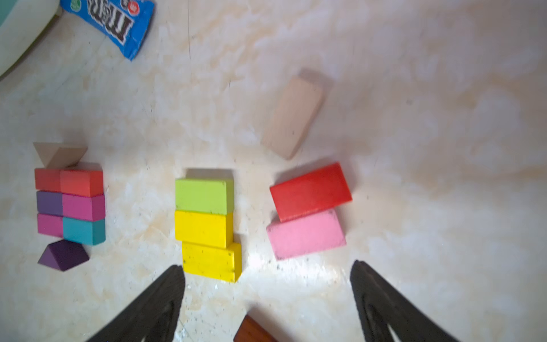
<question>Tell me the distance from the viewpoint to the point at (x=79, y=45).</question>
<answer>25.6 centimetres</answer>
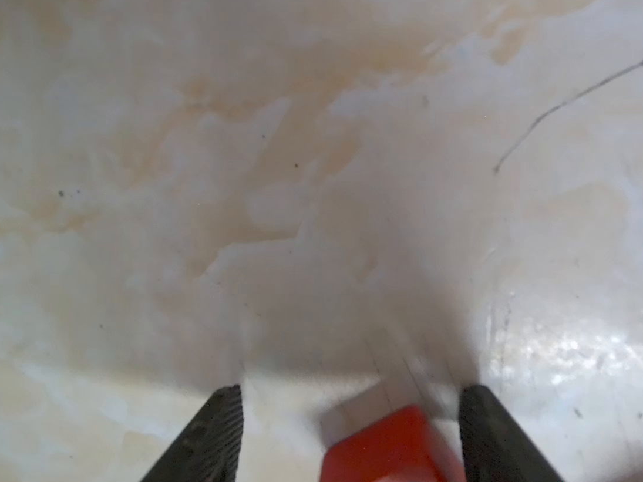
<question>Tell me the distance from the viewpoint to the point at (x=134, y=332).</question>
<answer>10.5 centimetres</answer>
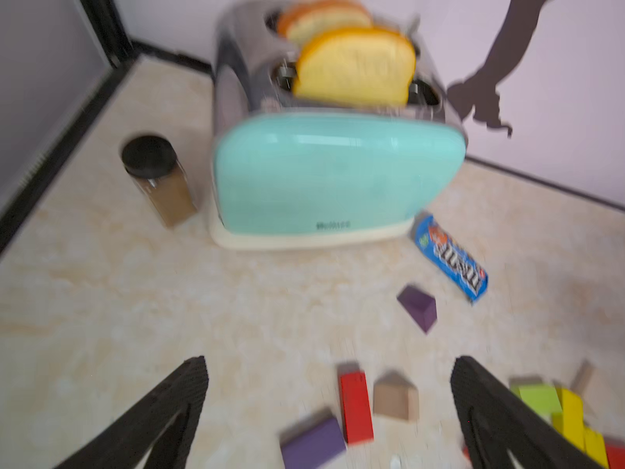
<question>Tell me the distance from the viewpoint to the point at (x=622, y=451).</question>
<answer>32.3 centimetres</answer>
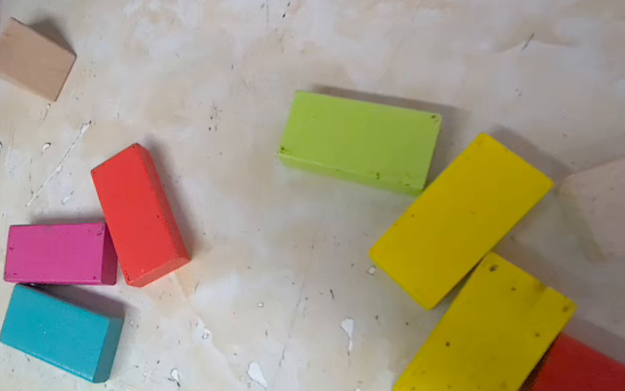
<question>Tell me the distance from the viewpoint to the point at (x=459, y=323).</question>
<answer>20.0 centimetres</answer>
